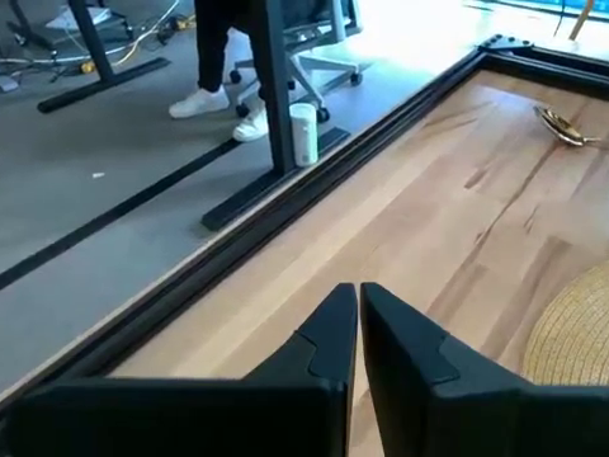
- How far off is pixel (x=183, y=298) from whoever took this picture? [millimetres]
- 311mm
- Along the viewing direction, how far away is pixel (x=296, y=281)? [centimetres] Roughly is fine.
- 33cm
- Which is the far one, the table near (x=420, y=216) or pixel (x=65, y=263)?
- pixel (x=65, y=263)
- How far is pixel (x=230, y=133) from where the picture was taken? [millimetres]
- 1863mm
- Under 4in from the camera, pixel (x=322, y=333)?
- yes
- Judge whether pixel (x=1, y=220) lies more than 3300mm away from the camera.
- no
